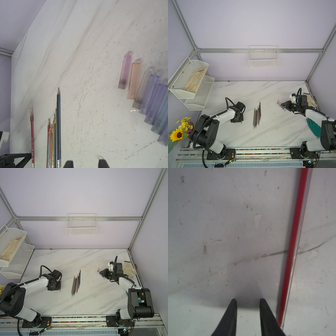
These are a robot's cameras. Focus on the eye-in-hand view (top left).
[request] What lateral offset do the fingertips have to make up to be aligned with the translucent cover at <31, 111>? I need it in m. Digits only. Use signs: + is right.
[reply] -0.200
[request] How distant is the red pencil at <32, 138> from the gripper fingertips? I need it in m. Digits only.
[reply] 0.381
[request] Distance from the jaw tips to the translucent cover at <31, 111> along the approach axis? I need it in m. Digits only.
[reply] 0.310
